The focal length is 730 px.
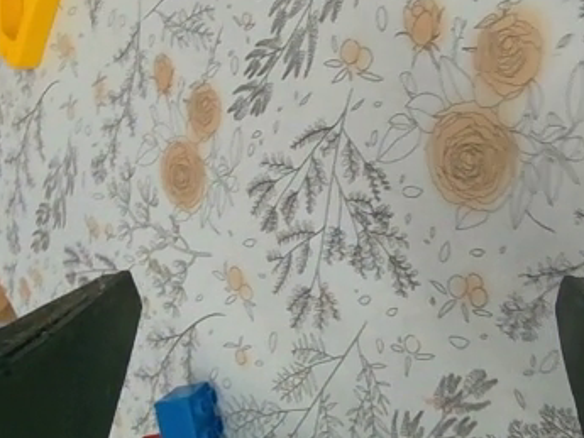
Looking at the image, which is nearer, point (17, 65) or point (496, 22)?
point (496, 22)

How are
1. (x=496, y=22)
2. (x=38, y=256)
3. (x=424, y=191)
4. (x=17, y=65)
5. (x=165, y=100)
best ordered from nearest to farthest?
(x=496, y=22) < (x=424, y=191) < (x=165, y=100) < (x=17, y=65) < (x=38, y=256)

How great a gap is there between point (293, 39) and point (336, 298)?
0.119m

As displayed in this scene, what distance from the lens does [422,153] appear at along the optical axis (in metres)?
0.286

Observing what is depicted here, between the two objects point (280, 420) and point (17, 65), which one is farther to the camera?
point (17, 65)

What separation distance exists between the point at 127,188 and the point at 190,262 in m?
0.069

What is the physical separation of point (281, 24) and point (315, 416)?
0.187 metres

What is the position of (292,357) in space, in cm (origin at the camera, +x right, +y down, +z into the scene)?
(0.1, 6.8, 36.1)

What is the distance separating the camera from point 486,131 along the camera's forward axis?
0.264 metres

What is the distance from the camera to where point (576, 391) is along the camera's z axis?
135mm

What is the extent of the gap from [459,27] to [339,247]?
0.366ft

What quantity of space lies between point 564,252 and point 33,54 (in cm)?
37.9

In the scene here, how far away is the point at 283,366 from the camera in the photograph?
0.367m

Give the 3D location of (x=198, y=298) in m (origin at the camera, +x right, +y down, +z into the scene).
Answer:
(-0.050, 0.044, 0.408)

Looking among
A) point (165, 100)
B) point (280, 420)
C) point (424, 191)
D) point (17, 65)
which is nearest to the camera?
point (424, 191)

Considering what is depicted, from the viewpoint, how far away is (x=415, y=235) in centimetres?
29.5

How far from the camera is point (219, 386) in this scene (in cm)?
40.9

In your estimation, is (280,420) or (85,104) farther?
(85,104)

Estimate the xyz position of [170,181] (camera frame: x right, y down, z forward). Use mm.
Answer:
(-67, -21, 411)

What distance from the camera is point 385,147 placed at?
0.299 meters

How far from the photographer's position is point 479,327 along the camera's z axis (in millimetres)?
279

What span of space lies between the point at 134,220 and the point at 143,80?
0.277 feet

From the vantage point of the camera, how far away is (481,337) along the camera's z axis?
27.9 centimetres
